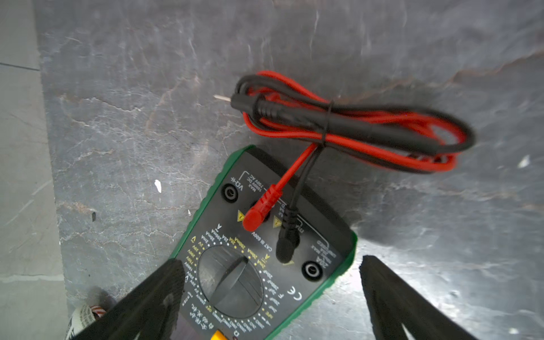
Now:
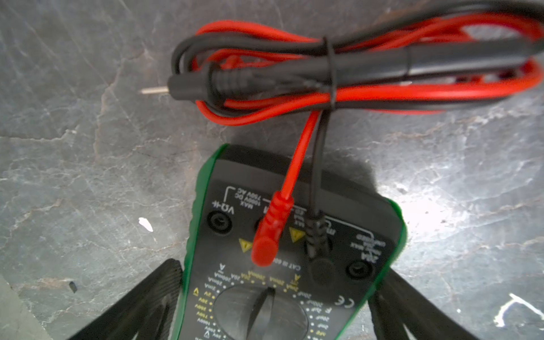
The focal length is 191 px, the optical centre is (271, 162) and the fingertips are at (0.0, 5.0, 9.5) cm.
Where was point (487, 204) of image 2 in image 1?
[397, 255]
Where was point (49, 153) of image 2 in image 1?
[120, 118]
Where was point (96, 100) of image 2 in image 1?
[159, 95]
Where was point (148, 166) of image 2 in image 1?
[173, 146]
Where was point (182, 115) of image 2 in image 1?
[204, 120]
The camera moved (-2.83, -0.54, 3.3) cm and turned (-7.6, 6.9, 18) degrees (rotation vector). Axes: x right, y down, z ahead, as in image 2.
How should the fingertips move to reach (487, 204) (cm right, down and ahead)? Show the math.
In image 1: (397, 255)
Lens distortion: small
Corrected for the turn = (397, 255) rotated by (7.6, -6.9, -18) degrees = (378, 186)
Disparity in x = 378 - 487 = -109 px
Pixels from centre = 378 - 271 = 107 px
Depth = (focal length · move right - pixels from centre · move ahead) / disparity = (191 · (-2.83) - 107 · 3.3) / (-109) = (-540.53 - 353.1) / (-109) = -893.63 / (-109) = 8.2 cm
Right of the camera = (x - centre x) · depth / focal length = (487 - 271) · 8.2 / 191 = 9.3 cm
Down from the camera = (y - centre y) · depth / focal length = (204 - 162) · 8.2 / 191 = 1.8 cm
From the fingertips = (right, down, depth) - fingertips = (9.3, 1.8, 8.2) - (0.0, 5.0, 9.5) = (9.3, -3.2, -1.3) cm
Between the fingers? no
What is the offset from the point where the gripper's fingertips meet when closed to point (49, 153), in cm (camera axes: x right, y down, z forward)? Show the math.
In image 1: (120, 118)
Lens distortion: small, but non-square pixels can throw off triangulation
Depth by eye ≈ 10.1 cm
Right of the camera = (x - centre x) · depth / focal length = (49 - 271) · 10.1 / 191 = -11.7 cm
Down from the camera = (y - centre y) · depth / focal length = (153 - 162) · 10.1 / 191 = -0.5 cm
From the fingertips = (right, down, depth) - fingertips = (-11.7, -0.5, 10.1) - (0.0, 5.0, 9.5) = (-11.7, -5.5, 0.6) cm
Between the fingers? no
